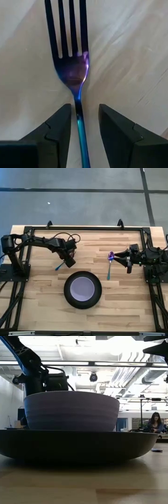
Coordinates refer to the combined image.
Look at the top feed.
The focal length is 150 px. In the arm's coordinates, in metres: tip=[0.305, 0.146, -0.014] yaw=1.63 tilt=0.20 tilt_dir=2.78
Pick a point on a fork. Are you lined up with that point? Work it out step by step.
Fork: pixel (74, 70)
Spot straight below the gripper: (87, 111)
Error right in the picture ≈ -0.009 m
Error up in the picture ≈ 0.030 m
Picture right, in the arm's axes = (cos(yaw), sin(yaw)) = (cos(1.63), sin(1.63)) = (-0.059, 0.998)
Picture up, in the arm's axes = (-sin(yaw), cos(yaw)) = (-0.998, -0.059)
Move = error right × picture right + error up × picture up = -0.009 × (-0.059, 0.998) + 0.030 × (-0.998, -0.059) = (-0.029, -0.011) m
Goal = tip + move = (0.305, 0.146) + (-0.029, -0.011) = (0.276, 0.135) m
Length of the move = √((-0.029)² + (-0.011)²) = 0.031 m
Lined up (within 0.02 m)? 0.031 ≥ 0.02, so no
